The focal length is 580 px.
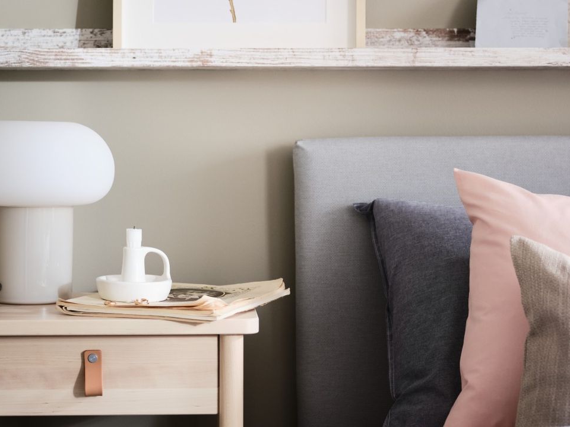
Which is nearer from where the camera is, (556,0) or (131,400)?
(131,400)

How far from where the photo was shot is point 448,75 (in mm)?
1429

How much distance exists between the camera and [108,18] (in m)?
1.41

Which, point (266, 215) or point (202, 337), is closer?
point (202, 337)

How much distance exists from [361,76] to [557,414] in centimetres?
92

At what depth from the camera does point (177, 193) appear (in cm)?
143

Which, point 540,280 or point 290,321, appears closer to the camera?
point 540,280

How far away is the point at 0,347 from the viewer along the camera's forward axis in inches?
41.3

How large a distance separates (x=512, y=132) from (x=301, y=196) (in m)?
0.56

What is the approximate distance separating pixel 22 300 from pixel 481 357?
863 mm

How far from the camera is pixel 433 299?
40.6 inches

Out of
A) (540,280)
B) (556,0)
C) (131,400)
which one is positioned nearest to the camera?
(540,280)

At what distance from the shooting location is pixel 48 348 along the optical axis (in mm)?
1054

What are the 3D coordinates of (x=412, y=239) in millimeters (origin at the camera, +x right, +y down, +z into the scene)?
(245, 50, 1120)

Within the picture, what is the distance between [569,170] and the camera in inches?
52.1

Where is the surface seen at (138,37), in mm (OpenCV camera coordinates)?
(-346, -416, 1381)

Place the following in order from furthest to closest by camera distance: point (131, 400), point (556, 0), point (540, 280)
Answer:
point (556, 0), point (131, 400), point (540, 280)

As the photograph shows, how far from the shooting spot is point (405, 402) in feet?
3.40

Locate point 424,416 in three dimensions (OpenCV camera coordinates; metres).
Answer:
(0.23, 0.34, 0.98)

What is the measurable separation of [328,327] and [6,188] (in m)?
0.72

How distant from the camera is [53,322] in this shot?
1042 millimetres

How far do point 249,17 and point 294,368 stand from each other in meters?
0.85

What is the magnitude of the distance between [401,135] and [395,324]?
1.68 ft
